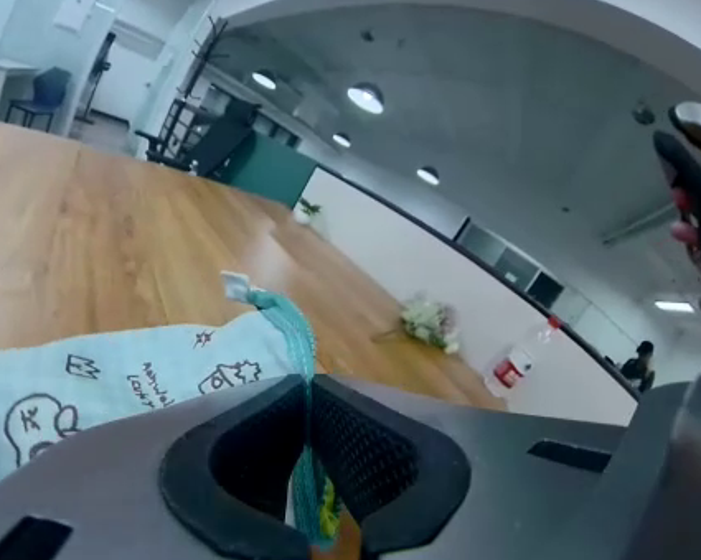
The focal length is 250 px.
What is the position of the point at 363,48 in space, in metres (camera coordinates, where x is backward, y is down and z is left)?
(-3.158, -3.769, -0.389)

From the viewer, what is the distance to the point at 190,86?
1.461 m

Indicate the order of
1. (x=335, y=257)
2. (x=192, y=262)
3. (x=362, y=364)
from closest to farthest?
(x=192, y=262) → (x=362, y=364) → (x=335, y=257)

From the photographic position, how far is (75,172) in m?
0.253

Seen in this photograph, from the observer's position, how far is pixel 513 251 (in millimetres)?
6987

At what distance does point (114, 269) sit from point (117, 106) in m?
6.436

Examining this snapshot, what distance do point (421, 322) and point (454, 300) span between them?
0.498ft

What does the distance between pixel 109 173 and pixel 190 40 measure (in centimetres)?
322.4

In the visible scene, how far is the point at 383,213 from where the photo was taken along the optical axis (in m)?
0.787

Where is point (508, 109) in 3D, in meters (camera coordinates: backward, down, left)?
(-3.162, -2.540, -2.586)

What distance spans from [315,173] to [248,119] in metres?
0.753

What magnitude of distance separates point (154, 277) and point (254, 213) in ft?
1.538

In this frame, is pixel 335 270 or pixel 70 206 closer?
pixel 70 206

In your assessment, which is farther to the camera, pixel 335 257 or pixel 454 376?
pixel 335 257

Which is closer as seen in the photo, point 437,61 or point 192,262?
point 192,262

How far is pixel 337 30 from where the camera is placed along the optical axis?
287.7 centimetres

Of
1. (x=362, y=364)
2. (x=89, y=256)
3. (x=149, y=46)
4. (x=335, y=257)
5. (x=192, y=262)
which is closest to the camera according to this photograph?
(x=89, y=256)

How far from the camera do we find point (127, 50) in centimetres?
248.5

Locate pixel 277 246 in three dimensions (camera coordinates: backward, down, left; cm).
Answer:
(-55.6, -7.8, 16.7)

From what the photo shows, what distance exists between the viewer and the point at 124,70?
270.6 cm

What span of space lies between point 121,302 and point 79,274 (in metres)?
0.057

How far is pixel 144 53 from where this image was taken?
275.4 centimetres

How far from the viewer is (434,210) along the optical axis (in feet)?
22.368
